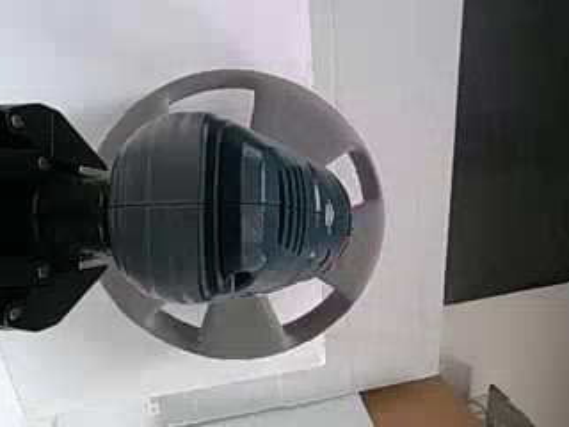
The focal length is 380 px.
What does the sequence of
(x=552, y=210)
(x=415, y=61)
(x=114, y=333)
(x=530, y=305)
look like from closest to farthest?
(x=114, y=333)
(x=415, y=61)
(x=552, y=210)
(x=530, y=305)

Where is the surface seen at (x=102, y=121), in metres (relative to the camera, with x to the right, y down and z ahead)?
(-0.192, -0.096, 0.391)

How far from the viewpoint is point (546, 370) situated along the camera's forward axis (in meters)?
1.618

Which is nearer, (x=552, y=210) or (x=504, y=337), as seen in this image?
(x=552, y=210)

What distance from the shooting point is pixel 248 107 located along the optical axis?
1.370 feet

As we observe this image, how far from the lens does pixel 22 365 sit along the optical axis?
0.438 meters

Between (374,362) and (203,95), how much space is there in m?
1.157

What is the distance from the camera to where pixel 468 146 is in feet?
3.920

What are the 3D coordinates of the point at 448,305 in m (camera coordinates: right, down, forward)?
(0.578, 0.324, 1.386)

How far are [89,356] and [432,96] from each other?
102.4 centimetres

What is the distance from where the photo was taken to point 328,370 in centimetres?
126.4

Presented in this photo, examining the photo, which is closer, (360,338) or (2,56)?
(2,56)

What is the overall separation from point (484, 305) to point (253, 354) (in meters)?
1.290

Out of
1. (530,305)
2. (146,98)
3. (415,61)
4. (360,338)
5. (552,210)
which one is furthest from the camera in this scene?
(530,305)

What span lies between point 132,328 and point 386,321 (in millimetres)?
980

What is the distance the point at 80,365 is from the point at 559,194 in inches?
58.76

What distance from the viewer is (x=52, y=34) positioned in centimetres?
35.8

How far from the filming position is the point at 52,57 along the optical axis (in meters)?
0.363

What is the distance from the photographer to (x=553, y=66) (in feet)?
3.867

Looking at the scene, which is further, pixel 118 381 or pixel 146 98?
pixel 118 381

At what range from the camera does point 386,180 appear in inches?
43.91

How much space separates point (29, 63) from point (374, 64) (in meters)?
0.846

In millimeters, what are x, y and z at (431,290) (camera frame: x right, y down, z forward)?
(474, 252, 1274)
